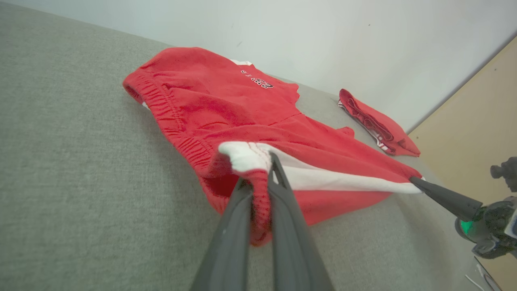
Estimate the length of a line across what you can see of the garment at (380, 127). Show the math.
Real span ≈ 21.9 cm
Edges: (342, 89), (407, 155)
Span in the image = √((407 - 342)² + (155 - 89)²) = 93 px
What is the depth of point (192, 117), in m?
0.18
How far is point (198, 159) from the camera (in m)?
0.14
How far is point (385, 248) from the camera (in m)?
0.22
